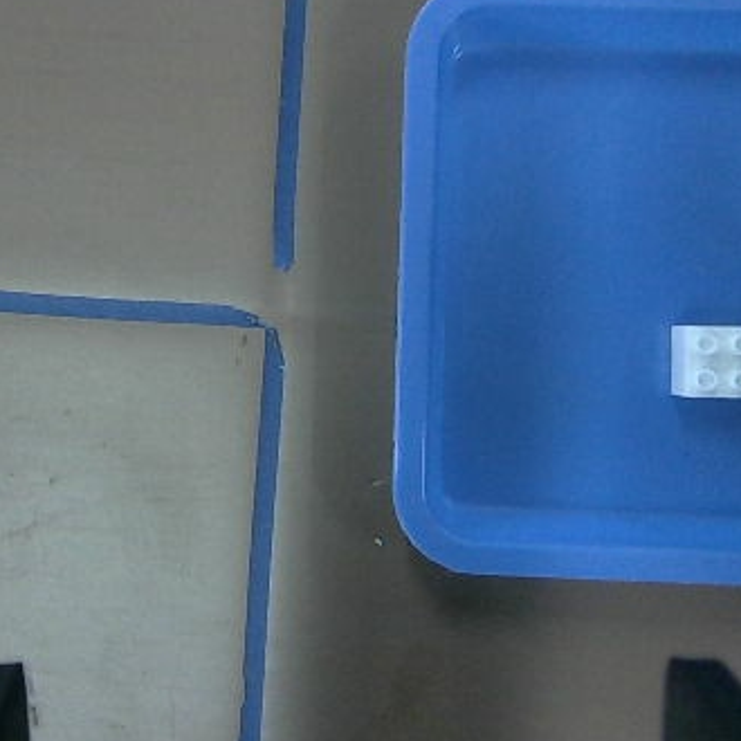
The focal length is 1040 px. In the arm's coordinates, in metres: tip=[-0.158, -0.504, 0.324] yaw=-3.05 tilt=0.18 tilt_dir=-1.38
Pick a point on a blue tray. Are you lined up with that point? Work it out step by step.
Blue tray: at (641, 158)
Spot straight below the gripper: (318, 464)
Error right in the image ≈ 0.155 m
Error up in the image ≈ 0.140 m
Image right, in the arm's axes = (cos(yaw), sin(yaw)) = (cos(-3.05), sin(-3.05)) = (-0.996, -0.091)
Image up, in the arm's axes = (-sin(yaw), cos(yaw)) = (0.091, -0.996)
Move = error right · image right + error up · image up = 0.155 · (-0.996, -0.091) + 0.140 · (0.091, -0.996) = (-0.142, -0.154) m
New position = tip + move = (-0.158, -0.504) + (-0.142, -0.154) = (-0.300, -0.658) m
Length of the move = √((-0.142)² + (-0.154)²) = 0.209 m
Lined up (within 0.02 m)? 0.209 ≥ 0.02, so no
